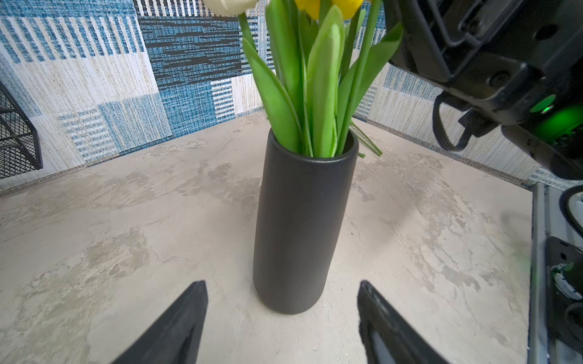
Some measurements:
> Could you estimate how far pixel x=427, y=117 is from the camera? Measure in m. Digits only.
0.611
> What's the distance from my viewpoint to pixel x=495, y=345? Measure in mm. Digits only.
246
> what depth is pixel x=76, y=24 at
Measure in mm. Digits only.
375
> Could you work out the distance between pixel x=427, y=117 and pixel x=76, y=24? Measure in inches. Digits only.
33.8
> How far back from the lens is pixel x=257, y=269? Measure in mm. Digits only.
239
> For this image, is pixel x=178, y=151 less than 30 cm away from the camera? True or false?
False
